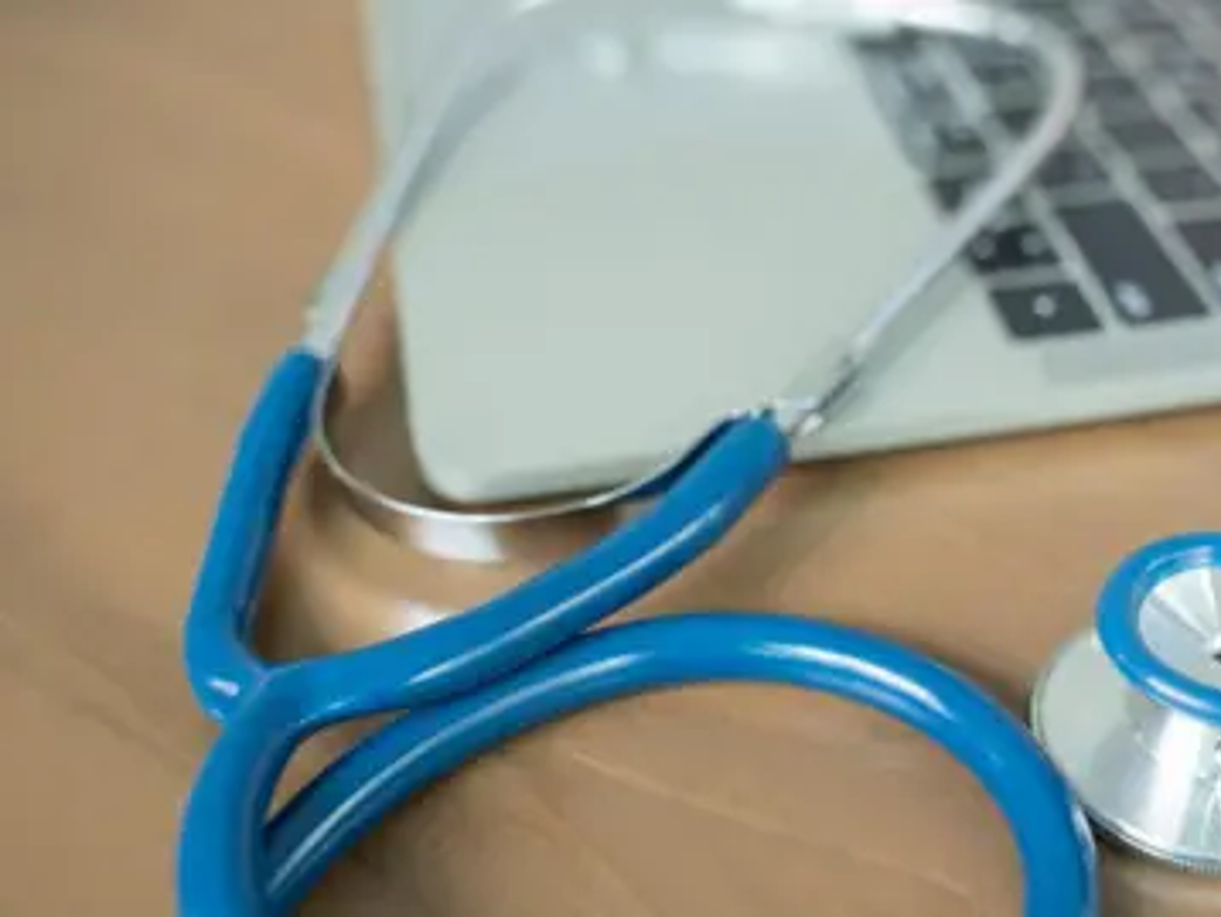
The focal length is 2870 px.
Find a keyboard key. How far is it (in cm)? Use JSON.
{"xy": [1130, 264], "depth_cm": 48.9}
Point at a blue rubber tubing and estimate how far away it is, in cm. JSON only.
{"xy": [670, 669], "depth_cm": 40.7}
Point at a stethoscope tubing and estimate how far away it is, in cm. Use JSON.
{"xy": [533, 676], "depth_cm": 40.1}
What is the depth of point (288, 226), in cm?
51.5
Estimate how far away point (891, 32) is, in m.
0.571
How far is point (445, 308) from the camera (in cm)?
47.4
